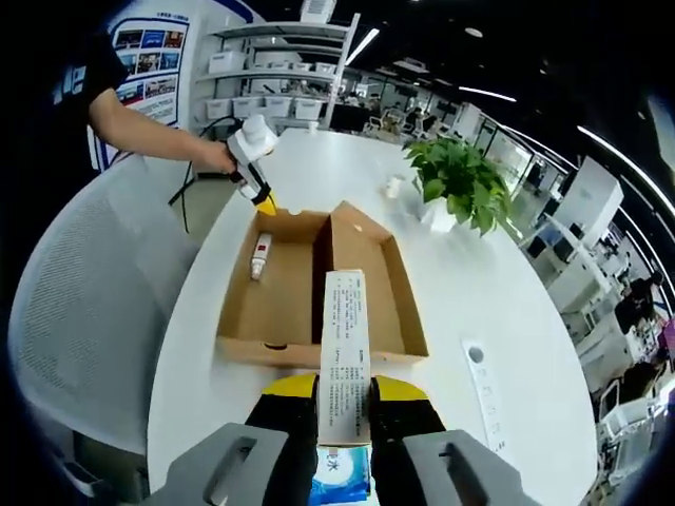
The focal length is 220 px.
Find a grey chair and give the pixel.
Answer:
[83, 316]

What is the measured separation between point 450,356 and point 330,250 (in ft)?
1.008

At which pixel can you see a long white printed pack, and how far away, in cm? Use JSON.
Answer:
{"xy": [345, 348], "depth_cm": 11.7}

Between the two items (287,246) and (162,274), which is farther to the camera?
(287,246)

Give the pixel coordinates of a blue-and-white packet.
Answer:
[339, 475]

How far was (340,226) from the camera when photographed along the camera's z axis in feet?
1.454

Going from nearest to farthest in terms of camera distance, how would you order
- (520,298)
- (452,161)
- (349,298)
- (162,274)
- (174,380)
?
(349,298) → (174,380) → (162,274) → (452,161) → (520,298)

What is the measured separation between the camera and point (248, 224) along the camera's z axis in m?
0.512

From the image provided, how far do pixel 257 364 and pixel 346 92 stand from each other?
6.443 meters

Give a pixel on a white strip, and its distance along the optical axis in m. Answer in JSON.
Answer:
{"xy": [478, 364], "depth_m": 0.375}

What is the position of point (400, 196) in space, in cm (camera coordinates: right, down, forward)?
(20.7, -28.9, 81.2)

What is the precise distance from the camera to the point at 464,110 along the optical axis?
4395 millimetres

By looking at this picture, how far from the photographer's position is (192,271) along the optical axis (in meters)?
0.377

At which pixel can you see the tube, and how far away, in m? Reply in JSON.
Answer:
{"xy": [259, 253], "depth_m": 0.411}

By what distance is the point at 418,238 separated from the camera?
62.9 cm

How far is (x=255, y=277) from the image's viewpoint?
0.390m

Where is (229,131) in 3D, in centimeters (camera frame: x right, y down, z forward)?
(-139.4, -167.1, 199.9)

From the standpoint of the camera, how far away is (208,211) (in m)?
1.742

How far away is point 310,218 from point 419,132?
579.9 cm

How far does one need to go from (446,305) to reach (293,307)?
33.5cm

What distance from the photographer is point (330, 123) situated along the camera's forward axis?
2.235m

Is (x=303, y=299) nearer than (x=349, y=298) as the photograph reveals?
No
